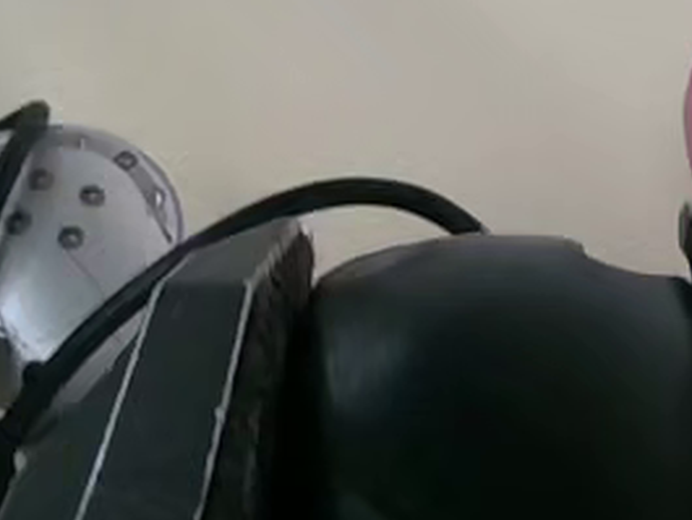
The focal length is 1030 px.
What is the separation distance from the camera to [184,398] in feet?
0.218

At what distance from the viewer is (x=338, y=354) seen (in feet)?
0.264

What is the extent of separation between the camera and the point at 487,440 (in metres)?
0.071

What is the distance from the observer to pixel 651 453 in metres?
0.071

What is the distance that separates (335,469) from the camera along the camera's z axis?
7.3cm

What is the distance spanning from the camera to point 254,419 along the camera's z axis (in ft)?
0.237

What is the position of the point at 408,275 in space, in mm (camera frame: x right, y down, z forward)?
(5, 1, 86)

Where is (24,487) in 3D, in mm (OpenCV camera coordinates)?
(-19, 14, 63)

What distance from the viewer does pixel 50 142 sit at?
0.751 feet

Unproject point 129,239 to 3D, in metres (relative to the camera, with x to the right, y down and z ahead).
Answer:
(-0.047, -0.005, 0.224)

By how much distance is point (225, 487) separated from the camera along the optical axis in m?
0.064

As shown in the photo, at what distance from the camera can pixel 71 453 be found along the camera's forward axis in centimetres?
6.5
